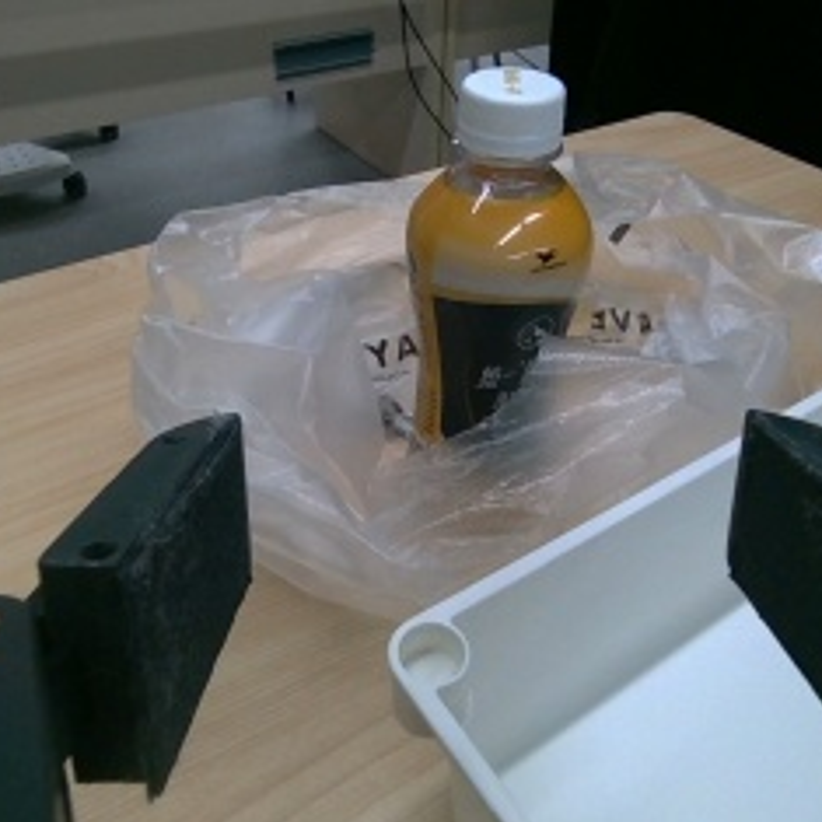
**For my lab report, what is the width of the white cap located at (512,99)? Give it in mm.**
28 millimetres.

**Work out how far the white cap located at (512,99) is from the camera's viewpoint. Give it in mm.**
203 millimetres.

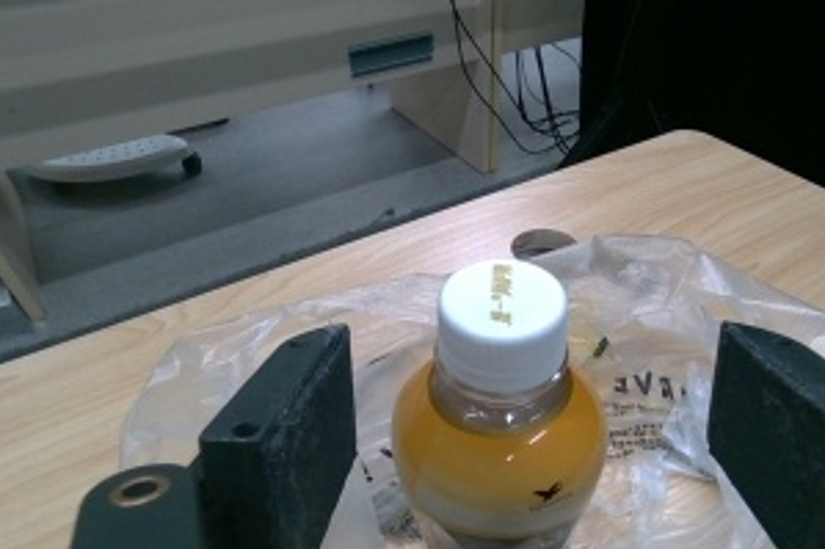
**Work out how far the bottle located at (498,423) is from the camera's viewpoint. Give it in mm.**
141 millimetres.

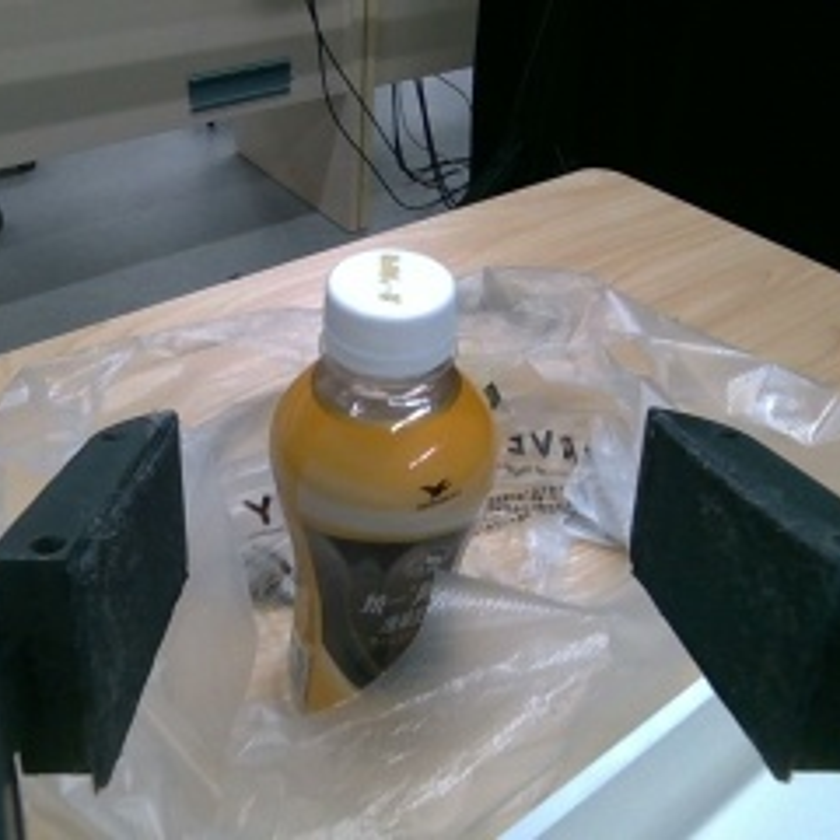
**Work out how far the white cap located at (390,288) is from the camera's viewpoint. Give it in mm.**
167 millimetres.

